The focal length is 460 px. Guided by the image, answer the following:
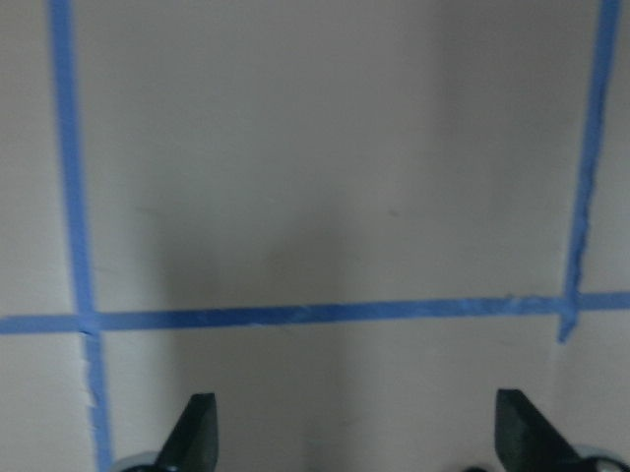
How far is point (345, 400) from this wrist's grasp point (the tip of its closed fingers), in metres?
0.086

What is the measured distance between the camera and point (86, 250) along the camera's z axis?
220mm

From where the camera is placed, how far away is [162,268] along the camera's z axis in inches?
8.80

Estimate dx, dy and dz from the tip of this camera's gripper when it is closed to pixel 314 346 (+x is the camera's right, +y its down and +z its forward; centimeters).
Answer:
(-1.4, -0.1, 7.4)

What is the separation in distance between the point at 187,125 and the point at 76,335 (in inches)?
4.71

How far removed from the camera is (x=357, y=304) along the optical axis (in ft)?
0.758

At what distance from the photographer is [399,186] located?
220mm

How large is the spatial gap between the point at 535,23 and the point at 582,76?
0.034m

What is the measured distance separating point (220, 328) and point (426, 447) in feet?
0.426

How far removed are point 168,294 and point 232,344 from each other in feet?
0.134

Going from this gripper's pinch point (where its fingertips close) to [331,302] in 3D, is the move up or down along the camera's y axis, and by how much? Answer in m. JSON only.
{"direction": "up", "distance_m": 0.025}

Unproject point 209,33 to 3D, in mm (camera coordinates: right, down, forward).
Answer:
(-48, -91, 203)

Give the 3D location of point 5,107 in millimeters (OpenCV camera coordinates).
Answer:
(-141, -59, 205)

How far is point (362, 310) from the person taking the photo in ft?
0.760

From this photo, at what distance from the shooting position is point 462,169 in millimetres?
219

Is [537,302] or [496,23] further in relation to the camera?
[537,302]

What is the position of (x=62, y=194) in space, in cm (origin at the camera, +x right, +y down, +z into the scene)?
(-12.0, -2.1, 21.4)

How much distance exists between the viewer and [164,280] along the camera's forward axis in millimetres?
225

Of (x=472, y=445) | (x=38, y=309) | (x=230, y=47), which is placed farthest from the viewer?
(x=472, y=445)

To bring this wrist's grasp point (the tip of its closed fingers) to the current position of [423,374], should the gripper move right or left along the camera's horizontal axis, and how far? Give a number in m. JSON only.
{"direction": "right", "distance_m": 0.043}

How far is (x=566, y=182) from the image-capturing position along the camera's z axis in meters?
0.223

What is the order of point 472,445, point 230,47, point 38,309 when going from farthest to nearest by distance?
point 472,445
point 38,309
point 230,47

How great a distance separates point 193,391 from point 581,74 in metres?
0.246

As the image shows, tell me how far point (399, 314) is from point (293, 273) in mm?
58

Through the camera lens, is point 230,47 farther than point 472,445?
No

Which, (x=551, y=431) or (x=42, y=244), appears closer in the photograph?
(x=551, y=431)

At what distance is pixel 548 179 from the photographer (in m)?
0.222
